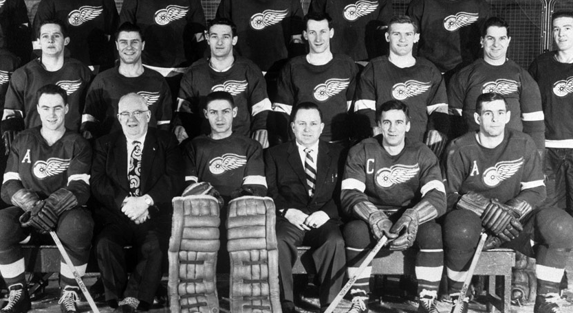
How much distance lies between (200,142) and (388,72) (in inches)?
44.7

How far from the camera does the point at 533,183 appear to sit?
371 centimetres

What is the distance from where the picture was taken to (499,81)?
13.3 feet

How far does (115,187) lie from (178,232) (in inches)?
20.4

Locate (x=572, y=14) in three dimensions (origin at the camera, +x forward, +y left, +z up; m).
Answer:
(4.11, -1.58, 0.79)

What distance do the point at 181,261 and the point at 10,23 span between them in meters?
2.30

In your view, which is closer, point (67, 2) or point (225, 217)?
point (225, 217)

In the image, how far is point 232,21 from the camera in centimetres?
446

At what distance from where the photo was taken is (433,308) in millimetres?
3393

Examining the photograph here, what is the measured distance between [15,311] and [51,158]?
30.9 inches

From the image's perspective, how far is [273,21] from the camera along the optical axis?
4609mm

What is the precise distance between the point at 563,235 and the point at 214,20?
2209 millimetres

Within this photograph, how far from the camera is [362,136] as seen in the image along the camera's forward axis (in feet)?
13.6

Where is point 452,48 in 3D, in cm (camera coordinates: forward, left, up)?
(453, -102, 67)

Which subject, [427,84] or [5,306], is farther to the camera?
[427,84]

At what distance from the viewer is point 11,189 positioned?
350 cm

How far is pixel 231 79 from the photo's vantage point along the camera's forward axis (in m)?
4.17

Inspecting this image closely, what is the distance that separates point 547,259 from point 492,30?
4.33 ft

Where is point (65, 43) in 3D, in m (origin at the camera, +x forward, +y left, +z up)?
(4.17, 1.30, 0.67)

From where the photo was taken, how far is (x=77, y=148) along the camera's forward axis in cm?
363
